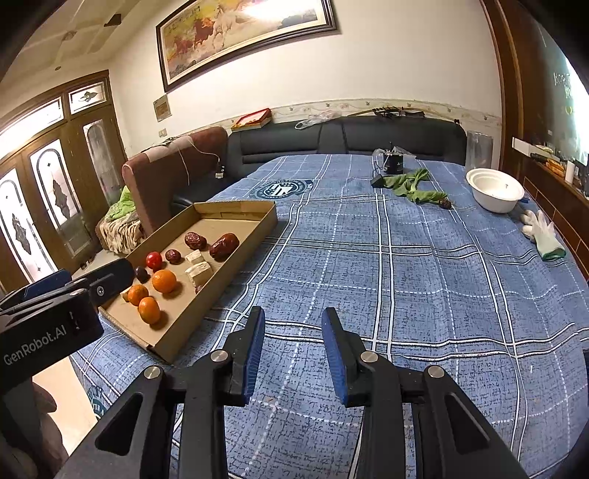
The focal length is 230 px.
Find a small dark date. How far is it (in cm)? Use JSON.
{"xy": [228, 243], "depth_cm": 32.1}
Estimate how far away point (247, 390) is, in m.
0.06
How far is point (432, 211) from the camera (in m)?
0.34
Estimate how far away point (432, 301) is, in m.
0.21
